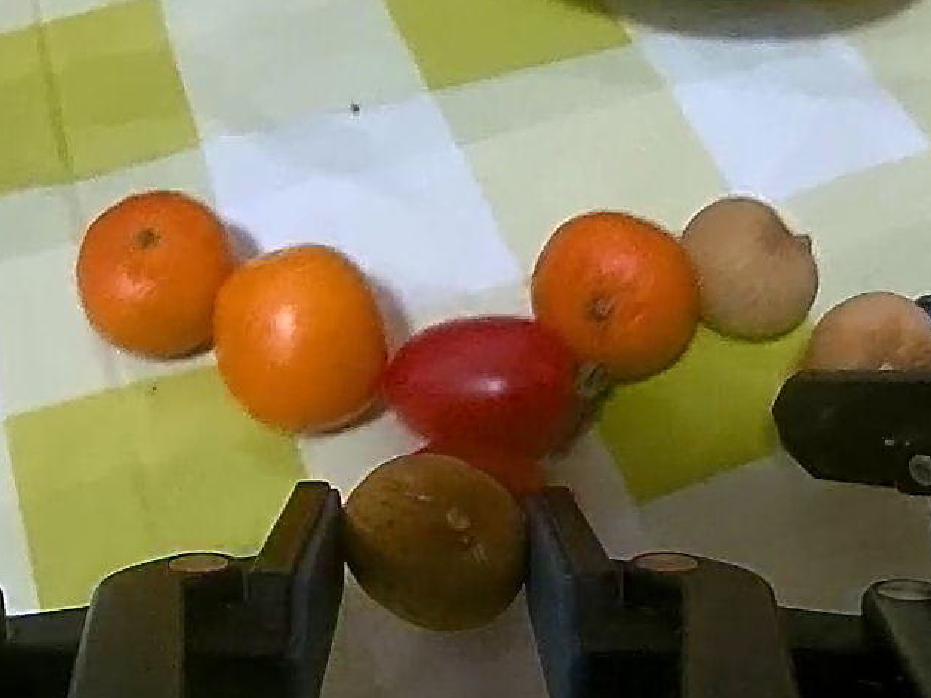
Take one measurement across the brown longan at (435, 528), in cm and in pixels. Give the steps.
Physical size: about 2.5 cm
Endpoints: (435, 454), (435, 632)
Size in pixels = 632 - 454 = 178 px
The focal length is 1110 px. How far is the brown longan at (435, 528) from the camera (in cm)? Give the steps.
Distance = focal length * physical size / size in pixels = 1110 * 2.5 / 178 = 15.6 cm
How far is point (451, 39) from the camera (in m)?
0.28
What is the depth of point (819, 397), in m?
0.17
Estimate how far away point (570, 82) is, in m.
0.27
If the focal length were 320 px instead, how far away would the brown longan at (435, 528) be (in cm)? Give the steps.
Distance = focal length * physical size / size in pixels = 320 * 2.5 / 178 = 4.5 cm
